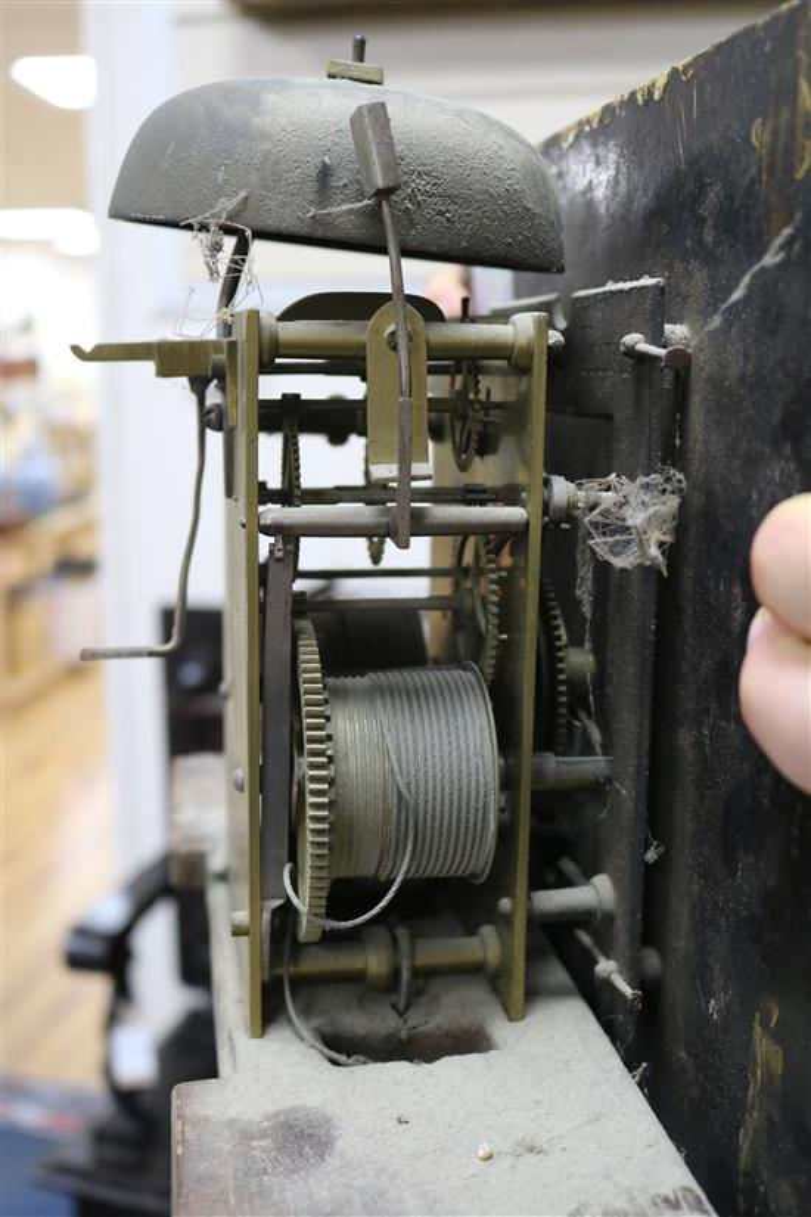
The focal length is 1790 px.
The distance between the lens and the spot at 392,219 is 39.0 cm.
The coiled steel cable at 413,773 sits 41.3 cm from the camera.
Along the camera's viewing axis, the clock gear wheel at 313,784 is 39.9 cm out.
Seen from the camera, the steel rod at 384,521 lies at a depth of 39.9 cm.
